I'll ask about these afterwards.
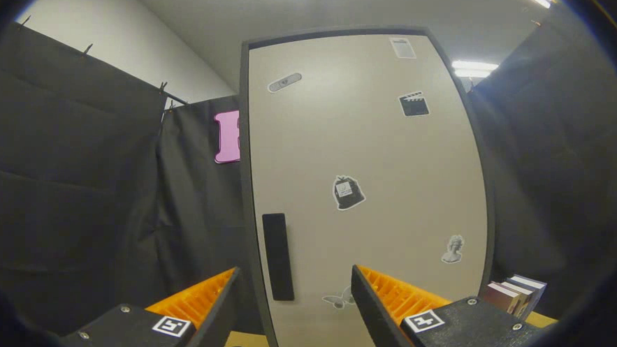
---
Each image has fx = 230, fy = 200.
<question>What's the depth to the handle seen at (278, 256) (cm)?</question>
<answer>As far as I can tell, the handle seen at (278, 256) is 28.2 cm from the camera.</answer>
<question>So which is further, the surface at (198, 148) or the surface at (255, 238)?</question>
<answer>When the surface at (198, 148) and the surface at (255, 238) are compared by camera distance, the farther is the surface at (198, 148).</answer>
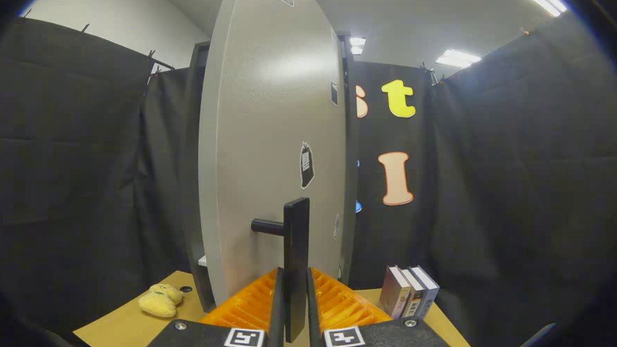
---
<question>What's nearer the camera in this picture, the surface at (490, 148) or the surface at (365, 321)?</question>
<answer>Between the surface at (490, 148) and the surface at (365, 321), the one closer to the camera is the surface at (365, 321).</answer>
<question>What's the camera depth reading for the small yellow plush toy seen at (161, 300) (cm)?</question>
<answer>The camera's distance to the small yellow plush toy seen at (161, 300) comes out to 50.9 cm.</answer>
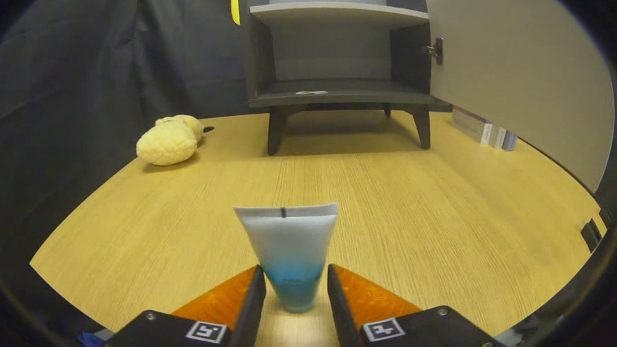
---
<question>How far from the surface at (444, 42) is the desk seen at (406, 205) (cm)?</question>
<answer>The actual distance between the desk seen at (406, 205) and the surface at (444, 42) is close to 31.9 cm.</answer>
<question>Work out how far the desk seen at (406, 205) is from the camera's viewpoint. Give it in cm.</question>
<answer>The desk seen at (406, 205) appears at a camera distance of 27.5 cm.</answer>
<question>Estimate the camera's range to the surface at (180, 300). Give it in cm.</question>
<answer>The surface at (180, 300) has a depth from the camera of 15.5 cm.</answer>
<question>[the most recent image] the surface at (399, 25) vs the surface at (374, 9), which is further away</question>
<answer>Between the surface at (399, 25) and the surface at (374, 9), the object deeper in the scene is the surface at (399, 25).</answer>
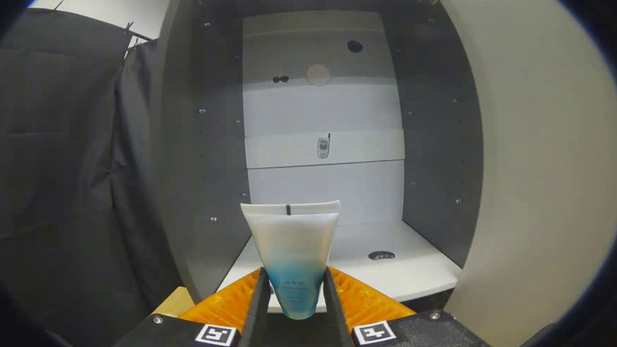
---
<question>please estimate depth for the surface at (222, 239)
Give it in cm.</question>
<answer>Looking through the camera, the surface at (222, 239) is about 30.8 cm away.</answer>
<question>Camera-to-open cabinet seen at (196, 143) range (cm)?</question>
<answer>The camera's distance to the open cabinet seen at (196, 143) comes out to 25.0 cm.</answer>
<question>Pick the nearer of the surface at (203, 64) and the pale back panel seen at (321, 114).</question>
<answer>In the depth comparison of the surface at (203, 64) and the pale back panel seen at (321, 114), the closer one is the surface at (203, 64).</answer>
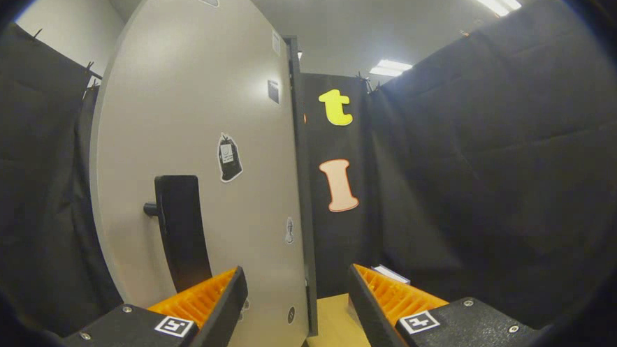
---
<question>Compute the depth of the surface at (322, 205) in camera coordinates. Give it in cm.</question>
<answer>The surface at (322, 205) has a depth from the camera of 108.5 cm.</answer>
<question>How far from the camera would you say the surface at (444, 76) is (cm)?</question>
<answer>The distance between the lens and the surface at (444, 76) is 76.6 cm.</answer>
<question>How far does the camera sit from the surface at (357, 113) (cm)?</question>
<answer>The distance between the lens and the surface at (357, 113) is 120.9 cm.</answer>
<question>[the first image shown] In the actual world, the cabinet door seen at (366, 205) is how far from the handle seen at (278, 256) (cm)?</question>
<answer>Measured in 3D, the distance from the cabinet door seen at (366, 205) to the handle seen at (278, 256) is 13.7 cm.</answer>
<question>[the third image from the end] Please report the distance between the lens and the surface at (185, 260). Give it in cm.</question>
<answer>The surface at (185, 260) appears at a camera distance of 20.1 cm.</answer>
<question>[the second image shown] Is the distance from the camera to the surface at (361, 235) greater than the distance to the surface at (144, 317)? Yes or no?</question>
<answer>Yes</answer>
